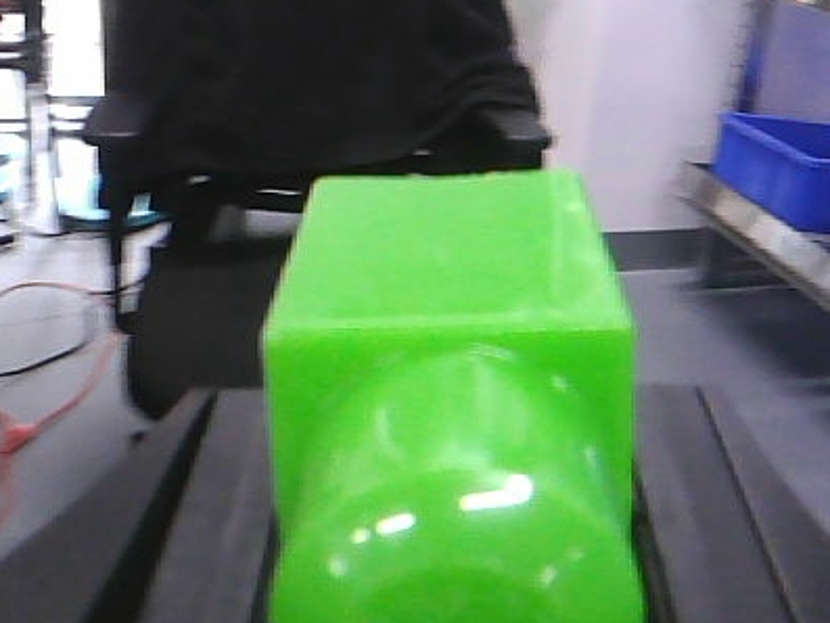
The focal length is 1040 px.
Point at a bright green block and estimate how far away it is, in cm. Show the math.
Location: (452, 398)
Endpoints: (272, 445), (634, 437)
Size in the image = √((634 - 272)² + (445 - 437)²) = 362 px
Real size ≈ 3.0 cm
Distance = focal length · real size / size in the image = 1040 · 3.0 / 362 = 8.6 cm
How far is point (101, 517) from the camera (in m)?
0.085
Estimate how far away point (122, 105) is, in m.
1.423
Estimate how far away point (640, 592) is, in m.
0.078
